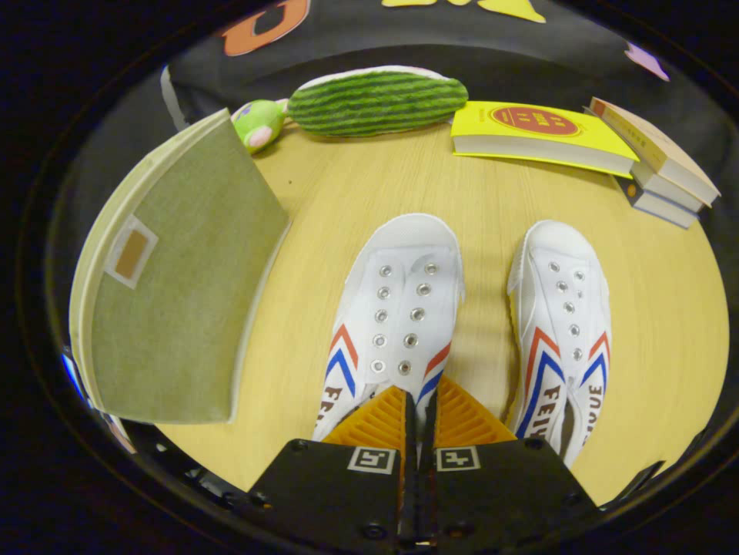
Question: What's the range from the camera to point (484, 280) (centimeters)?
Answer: 20 centimeters.

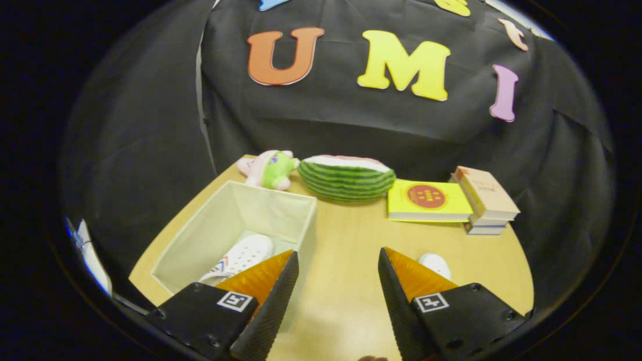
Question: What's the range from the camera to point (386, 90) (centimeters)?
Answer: 60 centimeters.

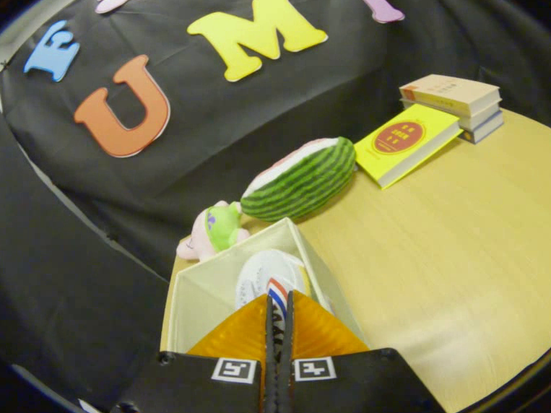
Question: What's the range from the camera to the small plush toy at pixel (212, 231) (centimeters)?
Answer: 48 centimeters.

